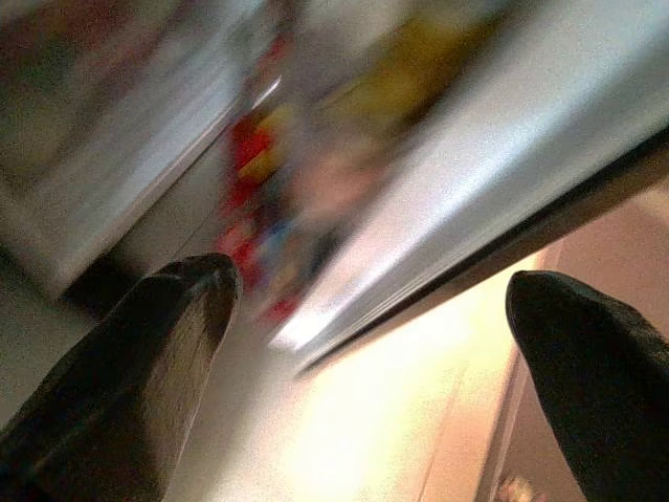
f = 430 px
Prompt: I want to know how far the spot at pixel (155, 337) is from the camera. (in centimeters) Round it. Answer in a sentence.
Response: Along the camera's viewing axis, the spot at pixel (155, 337) is 6 centimeters out.

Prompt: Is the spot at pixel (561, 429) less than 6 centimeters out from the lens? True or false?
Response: False

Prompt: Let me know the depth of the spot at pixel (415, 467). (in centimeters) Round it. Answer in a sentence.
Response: From where the picture was taken, the spot at pixel (415, 467) is about 84 centimeters away.

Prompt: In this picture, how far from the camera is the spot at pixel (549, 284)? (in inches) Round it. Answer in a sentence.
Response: The spot at pixel (549, 284) is at a depth of 3 inches.

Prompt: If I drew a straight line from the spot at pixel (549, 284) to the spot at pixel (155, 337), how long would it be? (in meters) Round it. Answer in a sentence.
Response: The distance of the spot at pixel (549, 284) from the spot at pixel (155, 337) is about 0.08 meters.

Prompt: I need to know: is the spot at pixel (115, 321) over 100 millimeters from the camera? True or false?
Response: False

